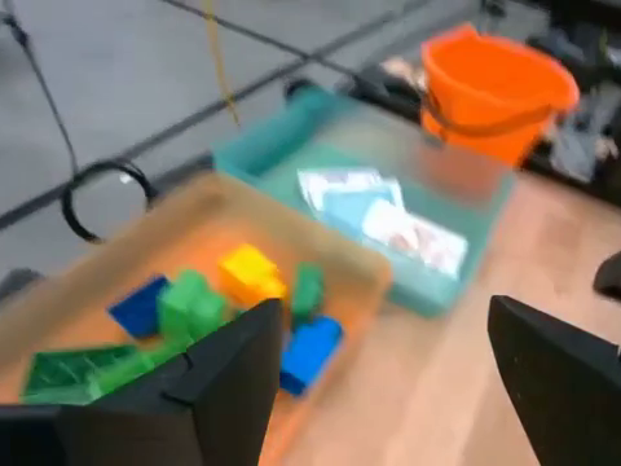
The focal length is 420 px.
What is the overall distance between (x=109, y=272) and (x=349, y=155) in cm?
29.8

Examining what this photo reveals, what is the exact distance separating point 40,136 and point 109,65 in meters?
0.70

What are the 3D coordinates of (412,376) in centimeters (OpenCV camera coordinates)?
(8.0, 11.2, 32.1)

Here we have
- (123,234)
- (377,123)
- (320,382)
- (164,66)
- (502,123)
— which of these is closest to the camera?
(320,382)

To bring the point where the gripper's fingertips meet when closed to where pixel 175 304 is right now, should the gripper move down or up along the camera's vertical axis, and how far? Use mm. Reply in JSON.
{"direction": "down", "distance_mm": 26}

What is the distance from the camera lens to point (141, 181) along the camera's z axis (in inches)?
57.36

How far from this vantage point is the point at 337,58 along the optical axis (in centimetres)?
266.1

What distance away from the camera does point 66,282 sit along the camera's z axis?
299mm

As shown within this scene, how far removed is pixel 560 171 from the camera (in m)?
0.51

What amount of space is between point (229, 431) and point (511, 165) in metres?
0.46

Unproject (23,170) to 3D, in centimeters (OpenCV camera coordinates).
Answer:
(-109.2, -24.0, 168.9)

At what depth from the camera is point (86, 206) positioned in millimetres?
1499

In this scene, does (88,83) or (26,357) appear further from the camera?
(88,83)

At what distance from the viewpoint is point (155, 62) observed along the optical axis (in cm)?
240.0

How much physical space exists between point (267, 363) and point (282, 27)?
10.514 feet

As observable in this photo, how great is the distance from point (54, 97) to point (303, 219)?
7.147 ft

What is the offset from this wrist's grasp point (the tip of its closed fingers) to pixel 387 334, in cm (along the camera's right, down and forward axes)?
(4.6, 6.5, 23.8)

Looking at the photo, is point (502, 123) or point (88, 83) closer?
point (502, 123)

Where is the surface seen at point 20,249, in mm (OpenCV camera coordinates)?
(-930, 53, 1417)

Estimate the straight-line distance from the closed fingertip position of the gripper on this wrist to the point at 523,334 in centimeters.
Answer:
3.5

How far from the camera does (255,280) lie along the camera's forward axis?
0.34 meters

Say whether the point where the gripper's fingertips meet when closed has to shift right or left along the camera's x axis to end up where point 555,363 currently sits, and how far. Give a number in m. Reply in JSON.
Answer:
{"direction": "right", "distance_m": 0.026}

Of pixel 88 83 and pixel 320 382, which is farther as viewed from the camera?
pixel 88 83

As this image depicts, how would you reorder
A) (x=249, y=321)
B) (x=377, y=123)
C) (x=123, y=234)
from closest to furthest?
(x=249, y=321)
(x=123, y=234)
(x=377, y=123)

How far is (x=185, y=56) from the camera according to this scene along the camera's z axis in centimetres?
250.0

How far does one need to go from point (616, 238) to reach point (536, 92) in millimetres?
193

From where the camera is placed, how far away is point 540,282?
39.8 cm
